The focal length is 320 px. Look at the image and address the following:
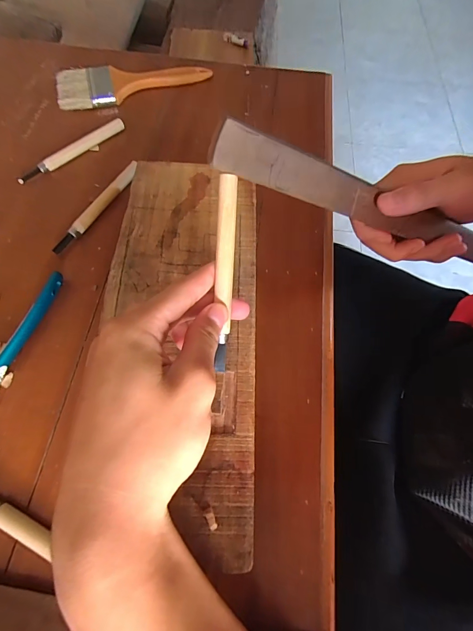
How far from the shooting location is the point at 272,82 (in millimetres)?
422

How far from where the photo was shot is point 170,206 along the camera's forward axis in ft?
0.906

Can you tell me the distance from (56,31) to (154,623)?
1.036 m

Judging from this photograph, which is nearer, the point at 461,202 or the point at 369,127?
the point at 461,202

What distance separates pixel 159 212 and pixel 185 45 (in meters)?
0.968

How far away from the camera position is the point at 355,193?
224 mm

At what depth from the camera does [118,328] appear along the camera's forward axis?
0.153 meters

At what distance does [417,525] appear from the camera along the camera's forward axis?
30.5 centimetres

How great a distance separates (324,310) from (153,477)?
20.7 cm

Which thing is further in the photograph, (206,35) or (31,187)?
(206,35)

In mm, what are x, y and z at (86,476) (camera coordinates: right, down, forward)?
(-59, 63, 124)

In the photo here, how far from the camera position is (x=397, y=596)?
0.894ft

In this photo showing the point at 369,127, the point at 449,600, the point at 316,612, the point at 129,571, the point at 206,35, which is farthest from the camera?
the point at 369,127

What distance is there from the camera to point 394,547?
0.295m

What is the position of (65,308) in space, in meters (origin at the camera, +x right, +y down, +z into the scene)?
(-0.149, -0.006, 0.276)

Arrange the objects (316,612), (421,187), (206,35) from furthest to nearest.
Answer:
(206,35)
(421,187)
(316,612)

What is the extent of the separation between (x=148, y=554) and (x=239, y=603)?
11.8cm

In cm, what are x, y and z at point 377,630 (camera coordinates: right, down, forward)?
(11.7, 26.2, 26.4)

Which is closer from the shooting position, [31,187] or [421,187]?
[421,187]

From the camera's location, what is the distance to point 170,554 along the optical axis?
132 mm

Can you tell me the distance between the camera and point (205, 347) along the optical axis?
16.9 centimetres

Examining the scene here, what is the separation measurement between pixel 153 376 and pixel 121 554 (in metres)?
0.065

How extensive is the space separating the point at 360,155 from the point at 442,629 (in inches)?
59.96
